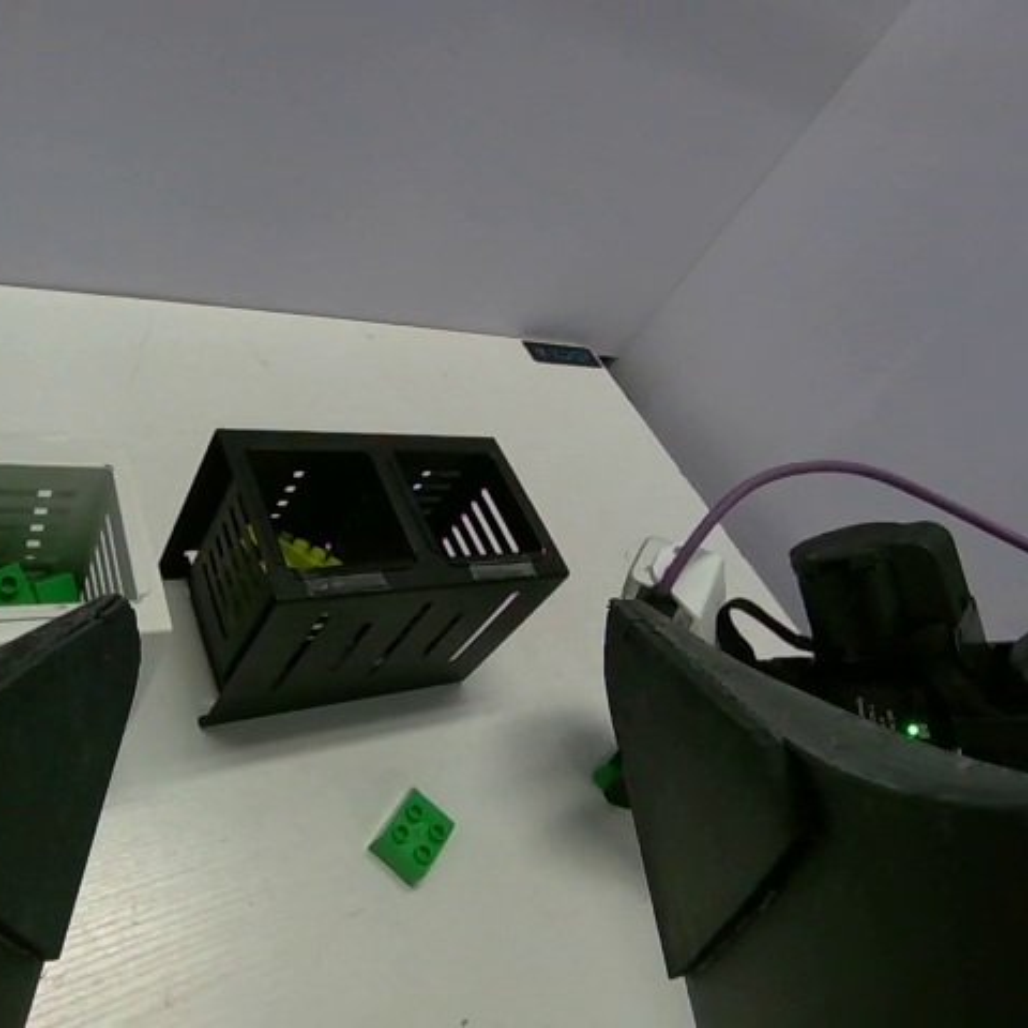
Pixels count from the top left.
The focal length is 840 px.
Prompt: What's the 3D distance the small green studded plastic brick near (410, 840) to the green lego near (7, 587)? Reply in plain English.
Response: The distance is about 24.8 cm.

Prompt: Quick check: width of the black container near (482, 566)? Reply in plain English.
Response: 20.8 cm wide.

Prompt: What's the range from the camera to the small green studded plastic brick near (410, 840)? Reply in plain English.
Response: Around 46.0 cm.

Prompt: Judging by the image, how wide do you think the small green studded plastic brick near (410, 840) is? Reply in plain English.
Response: Maybe 3.3 cm.

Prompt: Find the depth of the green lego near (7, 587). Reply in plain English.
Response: I'd say 38.8 cm.

